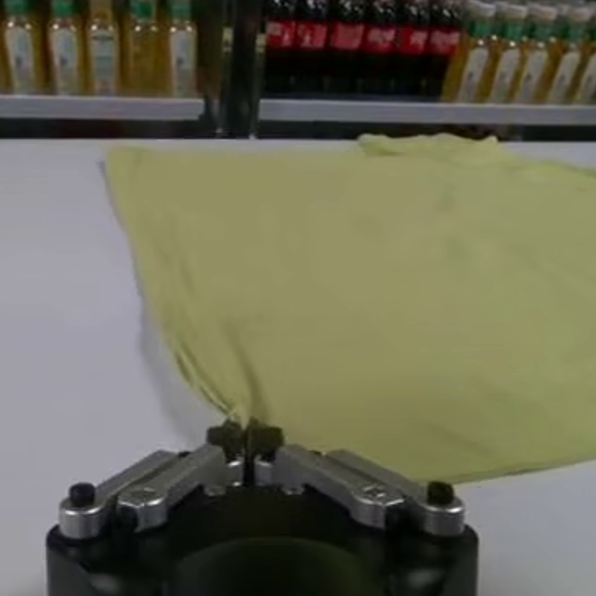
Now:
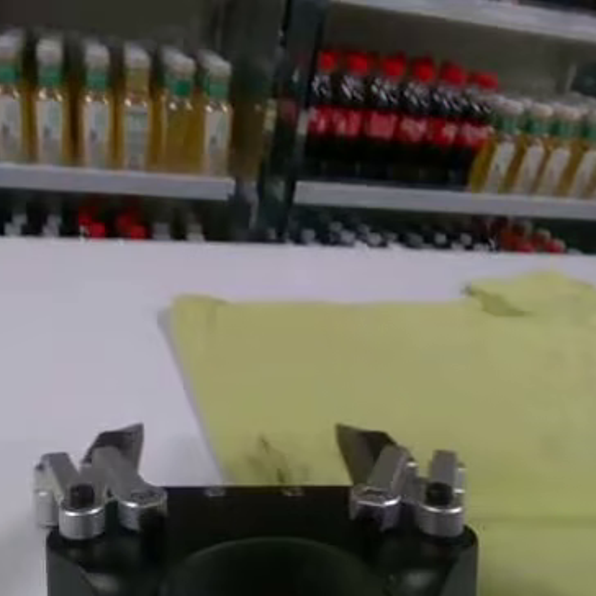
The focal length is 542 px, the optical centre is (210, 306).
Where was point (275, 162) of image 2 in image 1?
[237, 80]
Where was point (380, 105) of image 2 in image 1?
[345, 15]
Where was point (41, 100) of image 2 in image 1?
[10, 29]
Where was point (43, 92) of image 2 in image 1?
[12, 21]
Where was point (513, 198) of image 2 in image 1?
[487, 106]
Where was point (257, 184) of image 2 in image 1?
[220, 102]
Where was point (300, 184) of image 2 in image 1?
[264, 101]
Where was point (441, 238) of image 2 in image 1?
hidden
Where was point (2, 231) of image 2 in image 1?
out of view
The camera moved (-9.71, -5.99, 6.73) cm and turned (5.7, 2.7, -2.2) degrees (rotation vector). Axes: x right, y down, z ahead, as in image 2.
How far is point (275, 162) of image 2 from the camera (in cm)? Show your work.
Same point in image 1: (237, 80)
Lens distortion: small
Corrected for the turn = (237, 80) rotated by (-5.7, -2.7, 2.2) degrees = (218, 142)
Parallax in x = 218 − 275 = -57 px
Pixels from centre = 218 − 210 = 8 px
Depth = (focal length × move right − pixels from centre × move ahead) / parallax = (542 × (-9.71) − 8 × 6.73) / (-57) = (-5262.82 − 53.84) / (-57) = -5316.66 / (-57) = 93.3 cm
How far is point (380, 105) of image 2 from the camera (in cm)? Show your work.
Same point in image 1: (345, 15)
Lens distortion: small
Corrected for the turn = (345, 15) rotated by (-5.7, -2.7, 2.2) degrees = (322, 88)
Parallax in x = 322 − 380 = -58 px
Pixels from centre = 322 − 210 = 112 px
Depth = (focal length × move right − pixels from centre × move ahead) / parallax = (542 × (-9.71) − 112 × 6.73) / (-58) = (-5262.82 − 753.76) / (-58) = -6016.58 / (-58) = 103.7 cm
